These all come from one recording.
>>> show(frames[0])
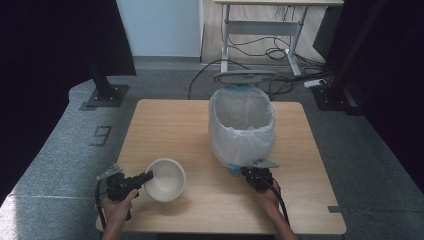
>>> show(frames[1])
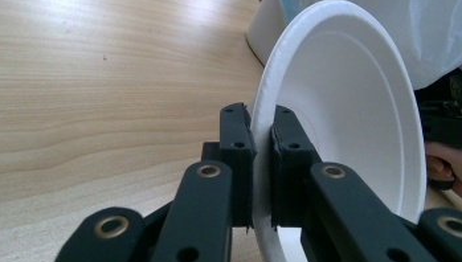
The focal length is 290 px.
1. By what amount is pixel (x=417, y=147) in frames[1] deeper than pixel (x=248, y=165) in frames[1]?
10.4cm
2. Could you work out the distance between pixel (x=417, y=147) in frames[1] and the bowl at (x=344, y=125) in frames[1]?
4.9cm
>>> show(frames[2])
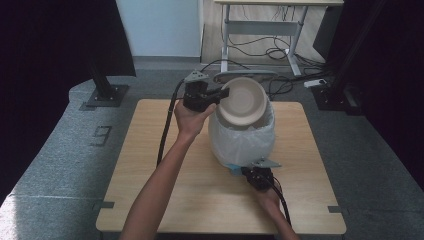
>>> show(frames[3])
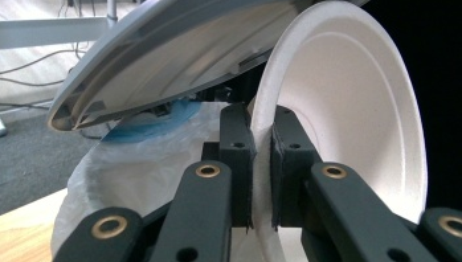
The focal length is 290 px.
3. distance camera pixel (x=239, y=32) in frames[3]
18.3cm
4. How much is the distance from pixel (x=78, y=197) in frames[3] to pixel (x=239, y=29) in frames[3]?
14.1cm
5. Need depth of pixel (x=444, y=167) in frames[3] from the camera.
91.8cm
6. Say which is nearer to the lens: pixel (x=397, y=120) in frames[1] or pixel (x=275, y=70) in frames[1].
pixel (x=275, y=70) in frames[1]
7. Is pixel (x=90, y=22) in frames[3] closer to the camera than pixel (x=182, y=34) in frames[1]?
no
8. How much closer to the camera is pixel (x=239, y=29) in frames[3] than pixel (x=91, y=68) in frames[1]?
5.5cm
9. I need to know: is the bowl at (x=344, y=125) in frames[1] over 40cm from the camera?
no
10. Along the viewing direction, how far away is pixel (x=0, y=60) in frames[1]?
19.7cm
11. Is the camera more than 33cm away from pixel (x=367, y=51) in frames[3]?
no
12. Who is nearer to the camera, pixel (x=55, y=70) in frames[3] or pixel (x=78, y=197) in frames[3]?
pixel (x=78, y=197) in frames[3]
